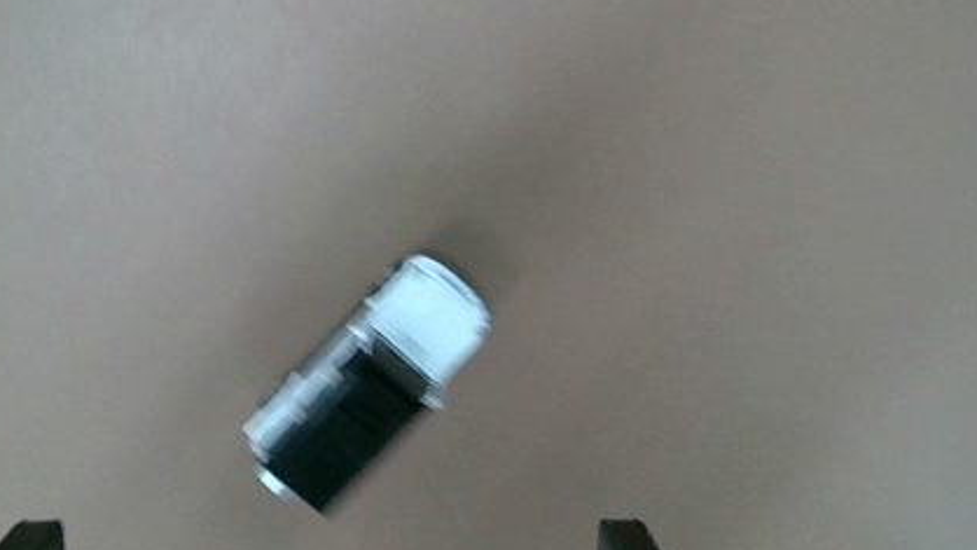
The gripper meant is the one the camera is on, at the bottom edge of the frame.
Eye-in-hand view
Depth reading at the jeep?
41.1 cm

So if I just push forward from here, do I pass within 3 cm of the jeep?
no

